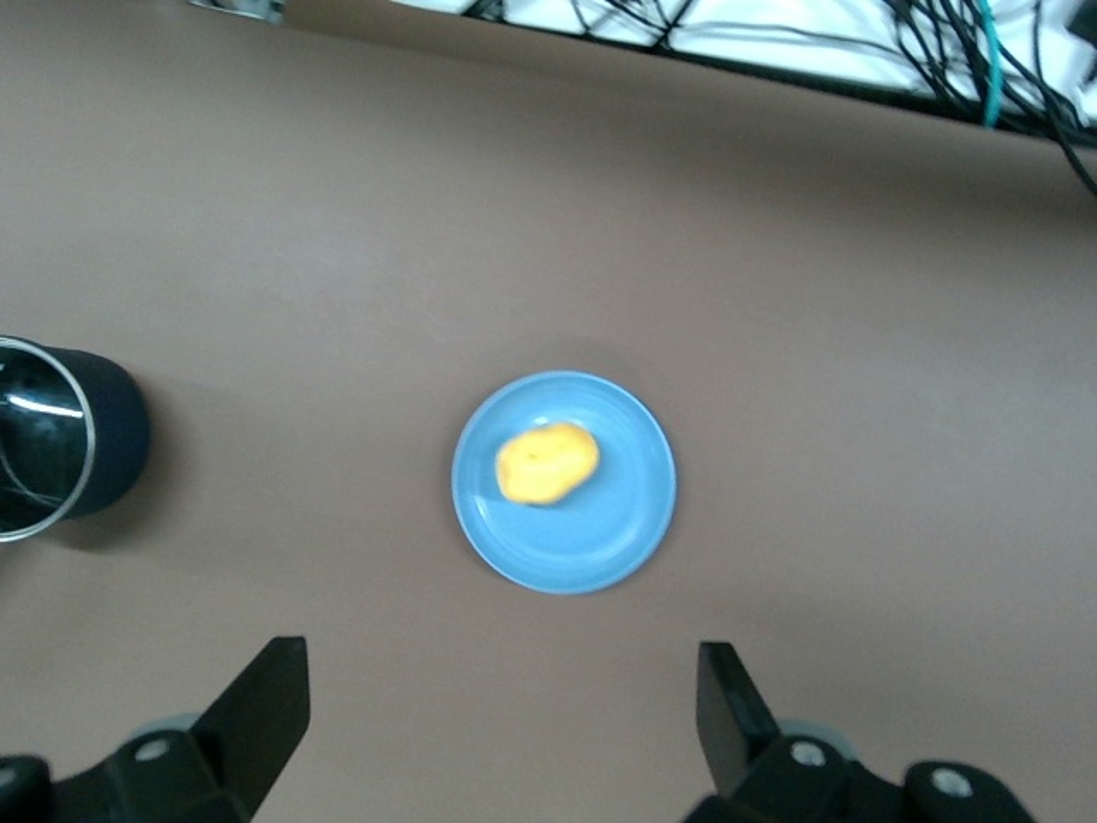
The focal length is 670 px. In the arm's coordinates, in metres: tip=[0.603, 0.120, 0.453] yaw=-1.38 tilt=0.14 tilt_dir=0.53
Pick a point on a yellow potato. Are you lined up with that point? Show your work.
Yellow potato: pixel (545, 462)
Going straight down, the gripper lands at: (558, 490)
Offset right in the image: about -0.010 m
Offset up in the image: about 0.024 m
Image right, in the arm's axes = (cos(yaw), sin(yaw)) = (cos(-1.38), sin(-1.38)) = (0.190, -0.982)
Image up, in the arm's axes = (-sin(yaw), cos(yaw)) = (0.982, 0.190)
Move = offset right * image right + offset up * image up = -0.010 * (0.190, -0.982) + 0.024 * (0.982, 0.190) = (0.022, 0.014) m
New position = tip + move = (0.603, 0.120) + (0.022, 0.014) = (0.625, 0.134) m
Length of the move = sqrt(0.022^2 + 0.014^2) = 0.026 m
Lined up (within 0.02 m)? 0.026 >= 0.02, so no
